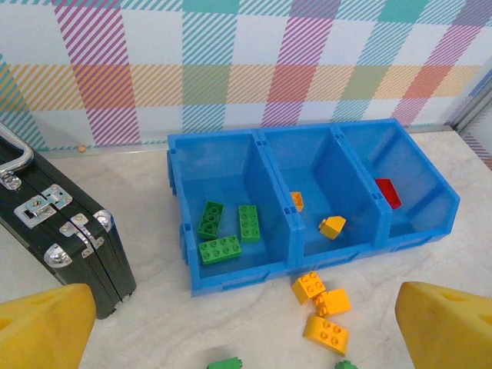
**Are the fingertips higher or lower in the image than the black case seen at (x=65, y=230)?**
Lower.

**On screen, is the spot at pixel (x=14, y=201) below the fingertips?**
No.

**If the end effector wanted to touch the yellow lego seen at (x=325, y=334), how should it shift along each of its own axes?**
119 mm right, 305 mm down and 223 mm forward.

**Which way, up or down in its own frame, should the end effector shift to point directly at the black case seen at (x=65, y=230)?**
Down.

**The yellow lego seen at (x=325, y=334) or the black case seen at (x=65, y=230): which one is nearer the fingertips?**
The black case.

